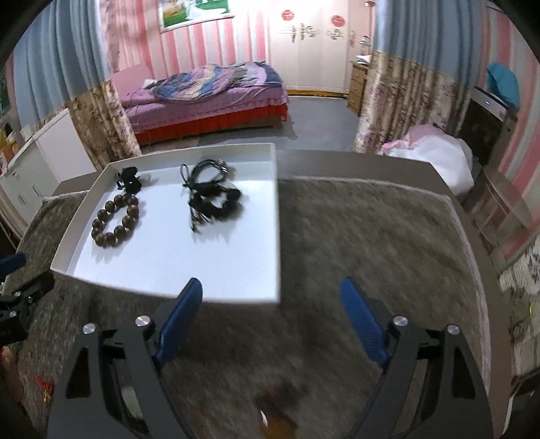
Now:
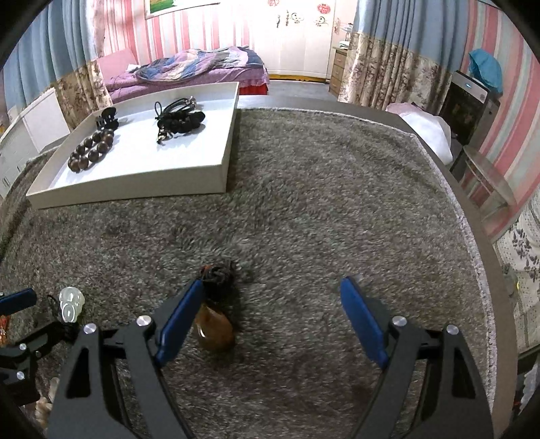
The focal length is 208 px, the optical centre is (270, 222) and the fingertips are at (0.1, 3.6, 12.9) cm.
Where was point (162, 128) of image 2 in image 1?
[196, 211]
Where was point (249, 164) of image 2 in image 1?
[297, 271]
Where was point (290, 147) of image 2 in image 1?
[336, 245]
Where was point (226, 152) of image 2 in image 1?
[278, 272]
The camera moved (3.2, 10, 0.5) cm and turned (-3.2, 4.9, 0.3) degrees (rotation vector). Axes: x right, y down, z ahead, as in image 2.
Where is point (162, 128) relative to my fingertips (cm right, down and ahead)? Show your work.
Match in image 1: (196, 211)
Lens distortion: too large to triangulate
Estimated depth ≈ 23.7 cm
Right of the camera ≈ -14.7 cm
Down from the camera ≈ -12.9 cm
Offset = (right, down, depth) - fingertips = (-14.7, -12.9, 23.7) - (0.1, 3.6, 12.9) = (-14.8, -16.5, 10.8) cm
Is that point where the fingertips would close? no
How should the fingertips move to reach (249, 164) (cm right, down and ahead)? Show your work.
Match in image 1: (297, 271)
Lens distortion: small
Corrected for the turn = (297, 271) rotated by (3.2, -4.9, -0.3) degrees = (279, 258)
Disparity in y = 258 - 164 = 94 px
Pixels from centre = 258 - 222 = 36 px
Depth = (focal length · move down - pixels from centre · move ahead) / disparity = (208 · 10 - 36 · 0.5) / 94 = (2080 - 18) / 94 = 2062 / 94 = 21.9 cm
Right of the camera ≈ -2.3 cm
Down from the camera ≈ -6.3 cm
Offset = (right, down, depth) - fingertips = (-2.3, -6.3, 21.9) - (0.1, 3.6, 12.9) = (-2.4, -9.9, 9.0) cm
Is that point where the fingertips would close? no
